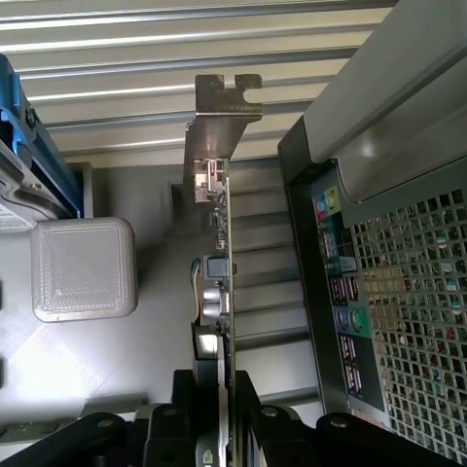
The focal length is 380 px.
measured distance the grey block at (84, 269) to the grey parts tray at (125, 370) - 151 mm
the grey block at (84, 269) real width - 29 mm
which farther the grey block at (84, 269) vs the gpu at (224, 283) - the gpu
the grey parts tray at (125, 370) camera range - 239 mm
